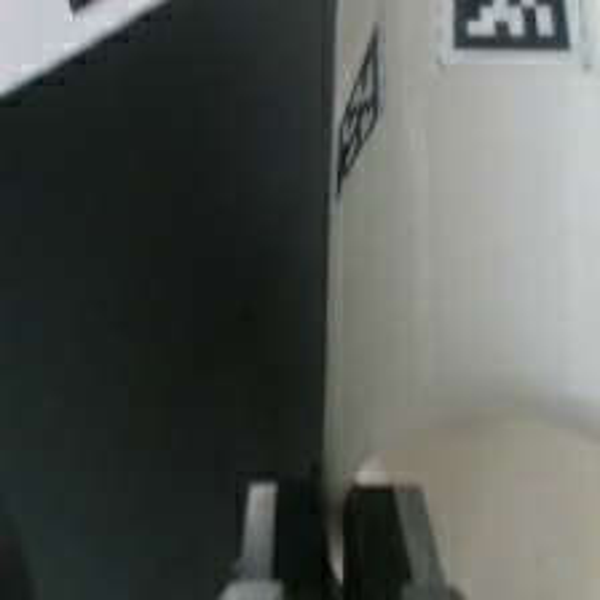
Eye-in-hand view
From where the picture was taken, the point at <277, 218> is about 26.8 centimeters away.
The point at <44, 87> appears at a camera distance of 24.7 centimeters.
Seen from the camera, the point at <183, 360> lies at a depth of 26.5 centimeters.
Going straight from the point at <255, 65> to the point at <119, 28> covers 8.0 centimeters.
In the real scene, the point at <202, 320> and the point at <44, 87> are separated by 11.8 centimeters, point to point.
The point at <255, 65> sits 26.2 centimeters from the camera.
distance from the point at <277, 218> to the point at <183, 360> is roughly 7.7 centimeters
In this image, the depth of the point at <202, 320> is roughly 26.5 centimeters.
